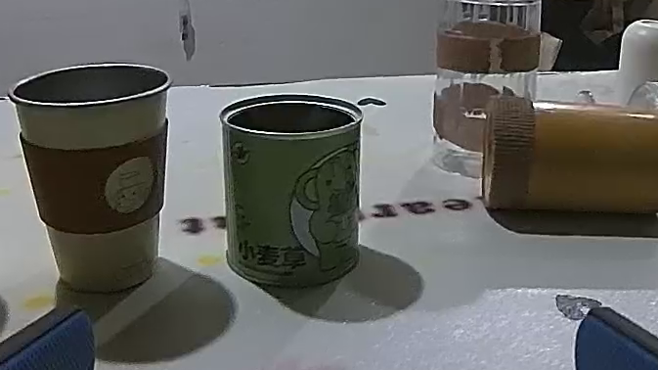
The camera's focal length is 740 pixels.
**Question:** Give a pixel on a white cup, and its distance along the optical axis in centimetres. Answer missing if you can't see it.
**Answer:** [653, 51], 53 cm

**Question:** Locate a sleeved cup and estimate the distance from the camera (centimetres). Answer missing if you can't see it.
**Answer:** [96, 173], 31 cm

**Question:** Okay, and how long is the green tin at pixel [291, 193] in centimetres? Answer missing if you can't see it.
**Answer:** approximately 10 cm

